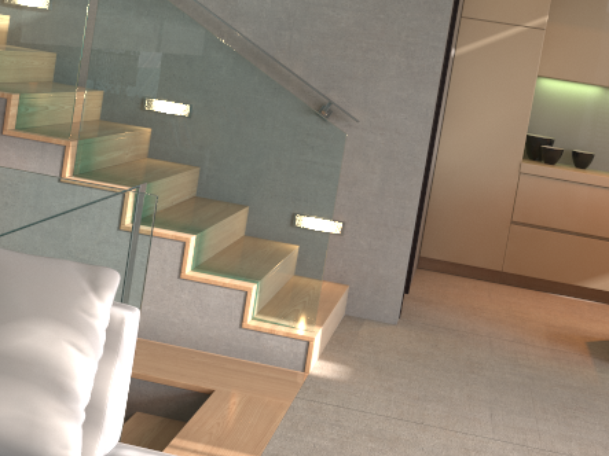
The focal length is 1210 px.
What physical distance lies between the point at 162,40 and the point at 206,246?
99 cm

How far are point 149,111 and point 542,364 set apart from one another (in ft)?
8.36

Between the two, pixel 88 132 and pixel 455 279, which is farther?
pixel 455 279

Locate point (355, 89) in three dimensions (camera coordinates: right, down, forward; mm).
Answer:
(286, -782, 6860)

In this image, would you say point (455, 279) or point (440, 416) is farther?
point (455, 279)

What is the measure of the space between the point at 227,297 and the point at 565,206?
387 centimetres

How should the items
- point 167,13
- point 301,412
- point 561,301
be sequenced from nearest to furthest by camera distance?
1. point 301,412
2. point 167,13
3. point 561,301

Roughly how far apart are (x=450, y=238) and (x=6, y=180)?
568cm

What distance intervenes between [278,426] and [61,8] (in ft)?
7.49

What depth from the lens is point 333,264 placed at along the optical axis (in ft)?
23.0

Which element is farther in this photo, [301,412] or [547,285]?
[547,285]

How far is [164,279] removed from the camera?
569 cm

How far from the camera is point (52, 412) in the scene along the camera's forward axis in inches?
113

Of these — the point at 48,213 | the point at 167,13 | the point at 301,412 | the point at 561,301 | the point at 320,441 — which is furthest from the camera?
the point at 561,301

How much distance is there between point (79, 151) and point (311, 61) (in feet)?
5.52

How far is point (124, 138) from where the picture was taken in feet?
18.8

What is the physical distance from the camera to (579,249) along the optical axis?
8.81 meters

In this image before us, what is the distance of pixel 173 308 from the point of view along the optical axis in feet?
18.7

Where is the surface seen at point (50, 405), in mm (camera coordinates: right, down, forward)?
(-599, 418, 2861)

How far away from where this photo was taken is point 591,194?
875 centimetres

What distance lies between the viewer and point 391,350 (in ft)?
20.8

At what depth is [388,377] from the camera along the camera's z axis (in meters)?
5.82

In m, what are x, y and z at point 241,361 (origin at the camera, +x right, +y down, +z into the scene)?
(-0.29, 0.62, 5.64)
